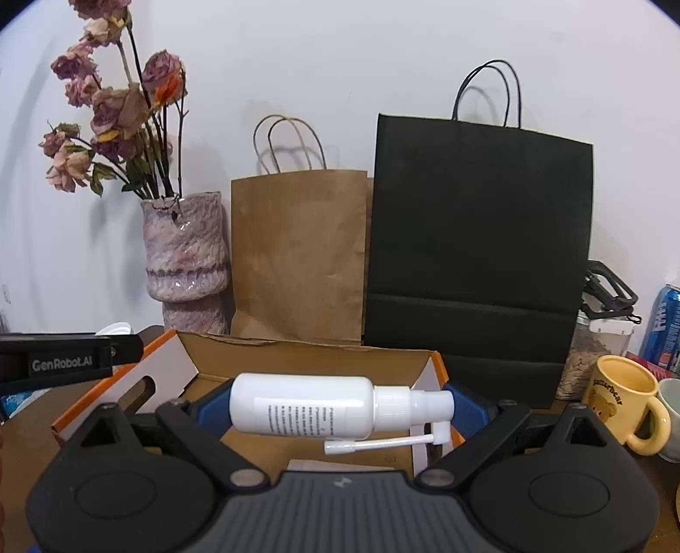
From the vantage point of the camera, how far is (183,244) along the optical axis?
1.306 ft

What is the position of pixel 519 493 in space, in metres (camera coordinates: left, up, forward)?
(-0.033, -0.039, 0.042)

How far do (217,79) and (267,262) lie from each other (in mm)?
336

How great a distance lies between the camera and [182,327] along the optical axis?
435 millimetres

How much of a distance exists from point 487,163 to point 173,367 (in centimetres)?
42.9

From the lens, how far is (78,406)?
202mm

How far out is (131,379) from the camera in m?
0.279

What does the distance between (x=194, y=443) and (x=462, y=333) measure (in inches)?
12.79

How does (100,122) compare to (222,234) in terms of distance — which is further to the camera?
(222,234)

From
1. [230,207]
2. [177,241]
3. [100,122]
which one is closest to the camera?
[100,122]

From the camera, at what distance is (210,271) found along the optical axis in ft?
1.424

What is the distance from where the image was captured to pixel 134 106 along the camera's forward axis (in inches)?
11.21

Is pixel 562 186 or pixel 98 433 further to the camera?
pixel 562 186

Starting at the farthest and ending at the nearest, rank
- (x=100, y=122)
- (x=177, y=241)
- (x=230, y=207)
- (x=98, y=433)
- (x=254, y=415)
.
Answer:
(x=230, y=207) → (x=177, y=241) → (x=100, y=122) → (x=254, y=415) → (x=98, y=433)

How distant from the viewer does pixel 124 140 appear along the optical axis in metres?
0.300

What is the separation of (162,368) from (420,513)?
0.372 metres

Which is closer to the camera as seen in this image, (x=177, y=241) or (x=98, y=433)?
(x=98, y=433)

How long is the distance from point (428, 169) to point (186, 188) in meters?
0.404

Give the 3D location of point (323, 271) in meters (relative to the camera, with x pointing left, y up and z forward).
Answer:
(0.020, 0.007, 0.405)

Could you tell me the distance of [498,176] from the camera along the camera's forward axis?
0.299 m

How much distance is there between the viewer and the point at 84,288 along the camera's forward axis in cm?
64.4

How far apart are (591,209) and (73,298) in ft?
3.609

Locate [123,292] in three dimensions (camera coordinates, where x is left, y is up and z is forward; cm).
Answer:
(48.4, -2.4, 60.5)
